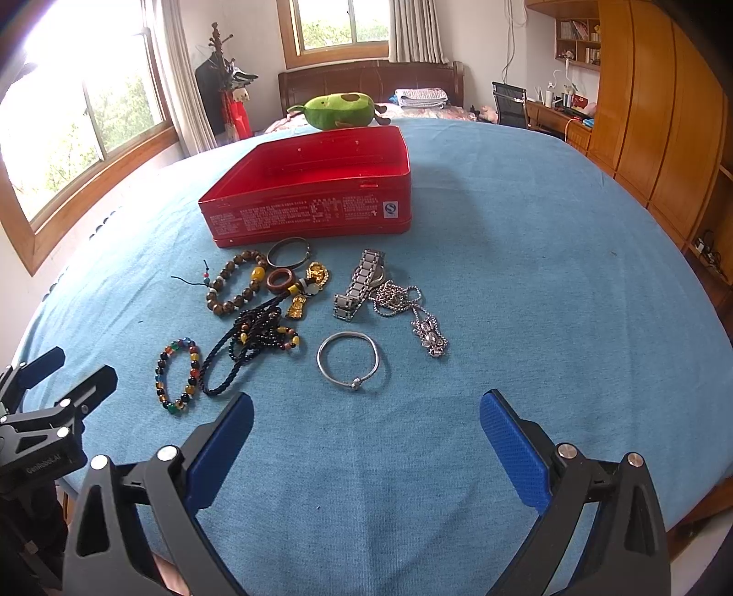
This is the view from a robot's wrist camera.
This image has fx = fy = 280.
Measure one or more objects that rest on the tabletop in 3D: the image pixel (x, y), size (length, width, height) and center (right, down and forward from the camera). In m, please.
silver metal watch: [369, 273]; [0.070, 0.023, 0.019]; [-0.005, -0.012, 0.245] m

